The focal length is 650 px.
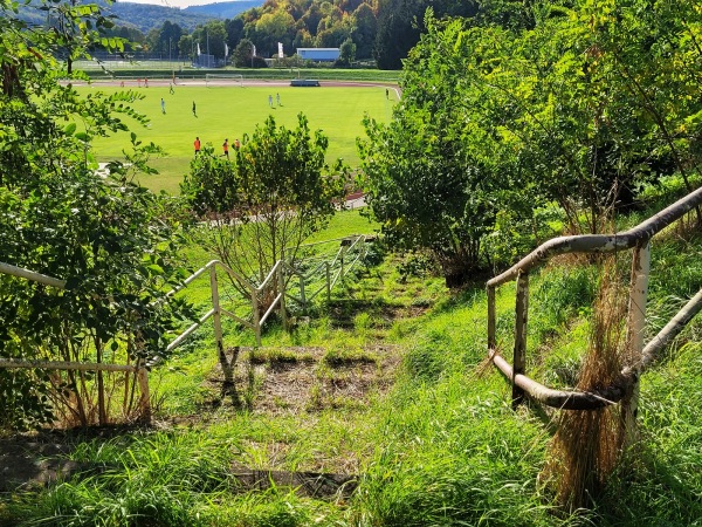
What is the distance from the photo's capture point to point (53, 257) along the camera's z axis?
351 centimetres

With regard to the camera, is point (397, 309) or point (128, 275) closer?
point (128, 275)

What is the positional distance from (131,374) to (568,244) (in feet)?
12.0

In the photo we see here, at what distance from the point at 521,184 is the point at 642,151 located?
1.47 m

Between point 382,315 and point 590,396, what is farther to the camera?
point 382,315

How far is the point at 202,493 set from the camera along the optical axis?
263 centimetres

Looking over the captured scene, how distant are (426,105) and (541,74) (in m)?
3.64

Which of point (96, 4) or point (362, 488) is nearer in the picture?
point (362, 488)

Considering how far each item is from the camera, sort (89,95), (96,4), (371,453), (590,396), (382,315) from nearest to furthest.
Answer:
(590,396), (371,453), (96,4), (89,95), (382,315)

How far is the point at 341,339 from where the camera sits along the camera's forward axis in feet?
26.5

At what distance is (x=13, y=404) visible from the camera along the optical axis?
3.77 metres

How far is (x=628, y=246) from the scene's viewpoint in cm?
241

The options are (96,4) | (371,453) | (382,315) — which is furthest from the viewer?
(382,315)

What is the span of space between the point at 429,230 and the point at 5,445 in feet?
25.9

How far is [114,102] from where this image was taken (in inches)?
177

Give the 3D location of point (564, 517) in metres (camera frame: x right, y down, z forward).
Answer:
(0.79, 0.94, 2.42)

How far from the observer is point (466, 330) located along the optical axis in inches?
229

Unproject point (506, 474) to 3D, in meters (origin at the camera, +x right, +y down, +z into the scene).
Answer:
(0.61, 0.83, 2.58)

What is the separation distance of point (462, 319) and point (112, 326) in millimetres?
4100

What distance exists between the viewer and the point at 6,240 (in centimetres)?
352

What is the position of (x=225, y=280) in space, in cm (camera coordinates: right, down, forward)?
(-288, 39, 1491)

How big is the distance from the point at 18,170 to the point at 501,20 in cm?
2820

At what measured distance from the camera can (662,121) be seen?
5.99 m
